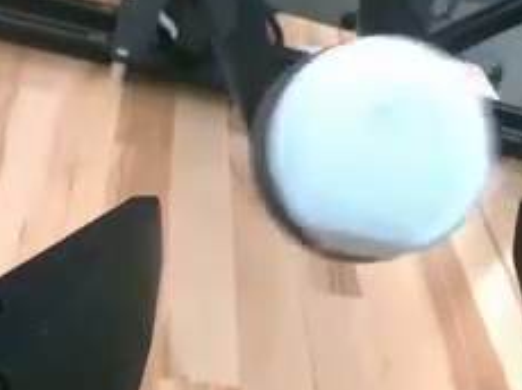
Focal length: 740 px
Question: From this photo, how wide is the white cap at x=377, y=143? Reply in plain English.
Answer: 0.027 metres or so.

